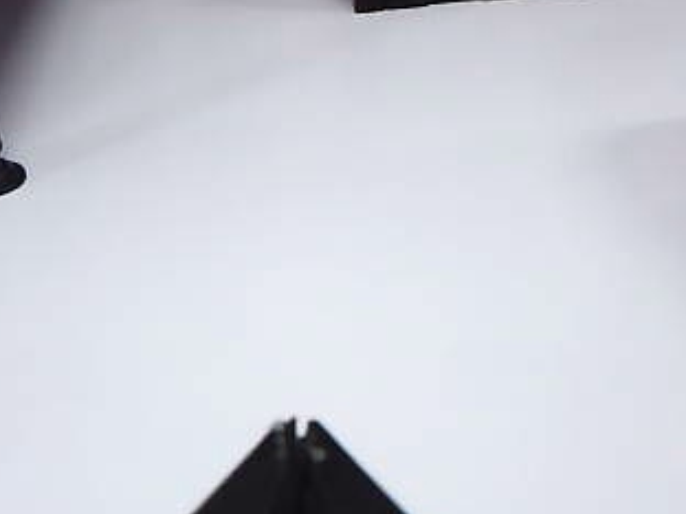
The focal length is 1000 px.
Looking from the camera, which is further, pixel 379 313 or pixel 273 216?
pixel 273 216

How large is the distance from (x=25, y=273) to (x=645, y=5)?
0.366m

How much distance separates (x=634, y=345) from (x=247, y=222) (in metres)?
0.149

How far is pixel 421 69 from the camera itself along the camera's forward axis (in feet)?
1.613

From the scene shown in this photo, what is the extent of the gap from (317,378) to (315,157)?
0.142 m

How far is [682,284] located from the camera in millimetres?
337

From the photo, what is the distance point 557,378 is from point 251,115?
8.46 inches

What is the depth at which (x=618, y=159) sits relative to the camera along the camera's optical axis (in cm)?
40.9

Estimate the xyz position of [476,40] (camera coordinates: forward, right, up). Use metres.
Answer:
(0.518, 0.068, 0.112)

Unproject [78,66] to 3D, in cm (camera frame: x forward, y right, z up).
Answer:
(51.4, -13.8, 9.9)

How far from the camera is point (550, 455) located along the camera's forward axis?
27.5 cm

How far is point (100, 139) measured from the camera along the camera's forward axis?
0.442 meters

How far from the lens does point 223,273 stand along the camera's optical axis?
0.352 m

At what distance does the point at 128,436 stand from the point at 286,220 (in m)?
0.122

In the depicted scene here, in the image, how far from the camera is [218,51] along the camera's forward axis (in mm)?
523

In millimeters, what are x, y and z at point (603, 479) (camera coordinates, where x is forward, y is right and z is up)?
(267, 68, -59)

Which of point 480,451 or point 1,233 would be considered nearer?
point 480,451

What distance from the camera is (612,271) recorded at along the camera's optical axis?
1.130 ft

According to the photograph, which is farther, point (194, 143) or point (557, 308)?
point (194, 143)

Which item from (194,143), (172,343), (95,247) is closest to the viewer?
(172,343)

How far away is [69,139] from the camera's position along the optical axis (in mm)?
443

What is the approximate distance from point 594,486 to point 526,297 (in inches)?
3.24

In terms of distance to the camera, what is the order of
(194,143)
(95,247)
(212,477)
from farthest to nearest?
(194,143) → (95,247) → (212,477)
